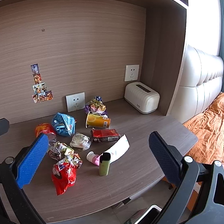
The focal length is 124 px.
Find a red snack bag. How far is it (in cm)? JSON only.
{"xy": [63, 177], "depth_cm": 24.2}
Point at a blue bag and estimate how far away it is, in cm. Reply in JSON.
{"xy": [63, 125], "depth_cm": 40.8}
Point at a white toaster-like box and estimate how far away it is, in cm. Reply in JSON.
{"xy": [142, 99], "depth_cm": 52.8}
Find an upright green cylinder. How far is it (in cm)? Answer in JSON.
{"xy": [105, 164], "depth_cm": 26.7}
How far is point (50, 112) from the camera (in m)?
0.527
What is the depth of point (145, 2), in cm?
35.3
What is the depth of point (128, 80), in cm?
62.0
